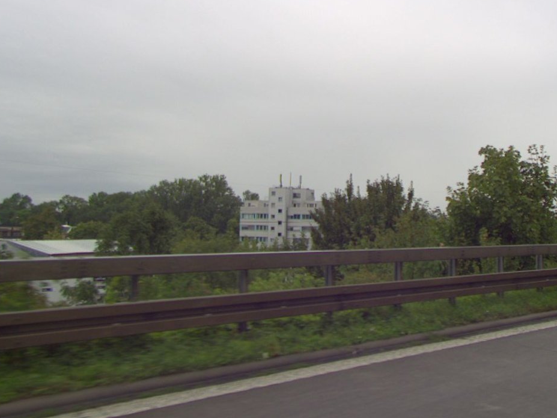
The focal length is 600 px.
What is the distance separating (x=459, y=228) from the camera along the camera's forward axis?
18109 millimetres

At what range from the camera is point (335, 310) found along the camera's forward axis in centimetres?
803

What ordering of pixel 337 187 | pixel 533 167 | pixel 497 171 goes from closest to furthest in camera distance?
1. pixel 497 171
2. pixel 533 167
3. pixel 337 187

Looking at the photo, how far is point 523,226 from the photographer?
1757cm

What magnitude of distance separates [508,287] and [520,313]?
19.2 inches

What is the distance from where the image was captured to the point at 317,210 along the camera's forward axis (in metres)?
24.8

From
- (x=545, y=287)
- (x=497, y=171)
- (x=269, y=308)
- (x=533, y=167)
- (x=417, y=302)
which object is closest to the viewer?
(x=269, y=308)

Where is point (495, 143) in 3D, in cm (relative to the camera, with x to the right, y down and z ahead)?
(734, -214, 1971)

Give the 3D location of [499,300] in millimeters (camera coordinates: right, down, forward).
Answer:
(3755, 1494, 9865)

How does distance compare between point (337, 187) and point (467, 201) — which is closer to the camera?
point (467, 201)

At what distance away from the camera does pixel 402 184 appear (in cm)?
2440

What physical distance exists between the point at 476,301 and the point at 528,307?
36.9 inches

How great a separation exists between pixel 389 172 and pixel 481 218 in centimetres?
647

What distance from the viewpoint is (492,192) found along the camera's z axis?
1880cm

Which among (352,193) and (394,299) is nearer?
(394,299)

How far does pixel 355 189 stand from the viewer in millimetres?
25805

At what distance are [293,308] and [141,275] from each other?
5.87 ft

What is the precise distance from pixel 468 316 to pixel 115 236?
803 inches

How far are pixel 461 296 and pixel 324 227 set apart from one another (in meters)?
14.4

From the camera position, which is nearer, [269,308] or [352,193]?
[269,308]

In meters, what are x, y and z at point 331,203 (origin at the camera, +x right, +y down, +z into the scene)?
(2.23, -0.20, 24.39)

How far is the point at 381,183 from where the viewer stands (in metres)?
24.5

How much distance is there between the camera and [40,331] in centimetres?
4563
